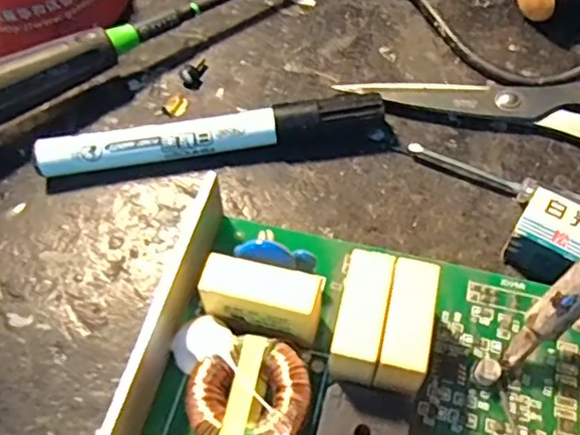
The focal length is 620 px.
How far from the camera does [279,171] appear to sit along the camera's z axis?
0.250 meters

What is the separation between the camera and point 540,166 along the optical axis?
0.247 metres

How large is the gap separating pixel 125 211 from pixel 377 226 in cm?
9.9

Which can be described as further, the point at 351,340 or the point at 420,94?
the point at 420,94

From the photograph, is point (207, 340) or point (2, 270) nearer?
point (207, 340)

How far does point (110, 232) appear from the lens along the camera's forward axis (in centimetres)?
23.8

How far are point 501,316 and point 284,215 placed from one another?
10.4 cm

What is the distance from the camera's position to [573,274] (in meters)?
0.134

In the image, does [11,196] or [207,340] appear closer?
[207,340]

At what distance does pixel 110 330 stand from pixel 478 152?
0.522ft

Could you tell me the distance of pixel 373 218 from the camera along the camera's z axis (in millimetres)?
238

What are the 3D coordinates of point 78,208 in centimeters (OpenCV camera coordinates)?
(-8.4, -0.3, 24.5)

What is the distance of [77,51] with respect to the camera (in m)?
0.256

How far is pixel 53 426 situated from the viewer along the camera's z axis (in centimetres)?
20.1

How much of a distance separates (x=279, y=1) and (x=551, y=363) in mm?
225

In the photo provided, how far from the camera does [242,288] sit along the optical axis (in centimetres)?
13.6

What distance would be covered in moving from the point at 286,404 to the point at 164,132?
14.6cm

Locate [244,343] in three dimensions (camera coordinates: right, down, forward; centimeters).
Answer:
(-1.0, 2.8, 13.6)

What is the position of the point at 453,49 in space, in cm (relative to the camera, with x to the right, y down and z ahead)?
(7.4, -7.6, 28.0)

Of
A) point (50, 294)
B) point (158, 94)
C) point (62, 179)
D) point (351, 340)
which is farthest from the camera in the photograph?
point (158, 94)

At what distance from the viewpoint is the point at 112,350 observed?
0.214 meters

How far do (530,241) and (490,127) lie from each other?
6.6 cm

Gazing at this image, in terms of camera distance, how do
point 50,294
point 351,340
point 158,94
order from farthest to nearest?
point 158,94, point 50,294, point 351,340
